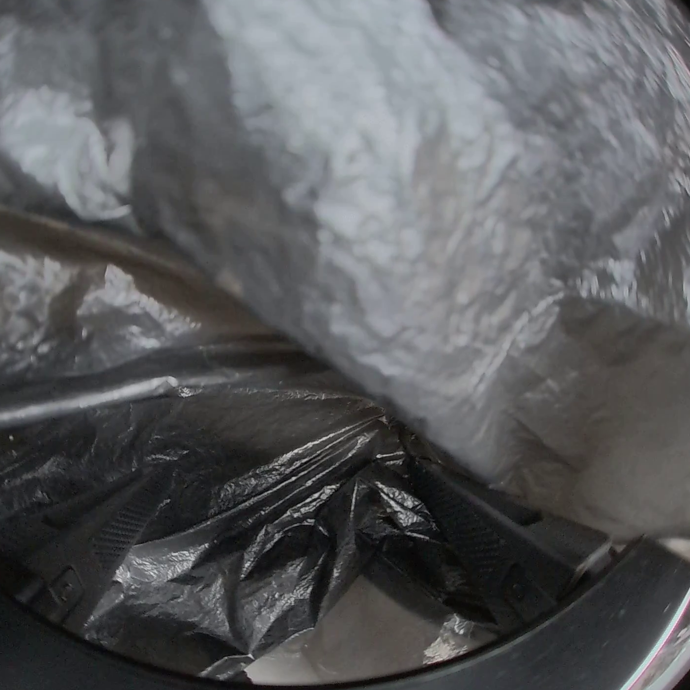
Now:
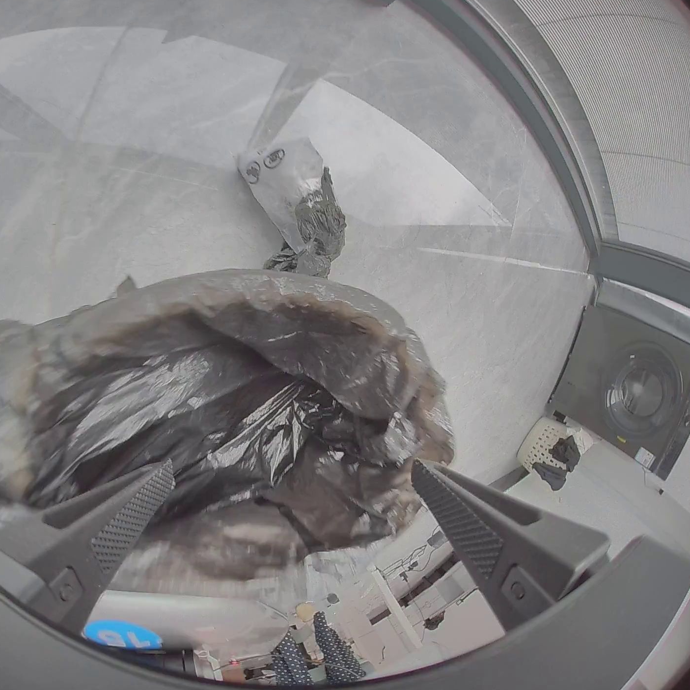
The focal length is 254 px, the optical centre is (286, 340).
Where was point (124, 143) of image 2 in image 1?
out of view
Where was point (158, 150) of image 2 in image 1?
out of view
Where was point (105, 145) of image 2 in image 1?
out of view
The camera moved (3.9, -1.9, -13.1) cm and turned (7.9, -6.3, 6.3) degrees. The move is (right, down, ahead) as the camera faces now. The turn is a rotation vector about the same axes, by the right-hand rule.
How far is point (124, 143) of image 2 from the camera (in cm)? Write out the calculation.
Match in image 1: out of view, so can't triangulate
Depth by eye ≈ 20.2 cm
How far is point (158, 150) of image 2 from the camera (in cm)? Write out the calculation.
Match in image 1: out of view, so can't triangulate
Depth by eye ≈ 21.7 cm
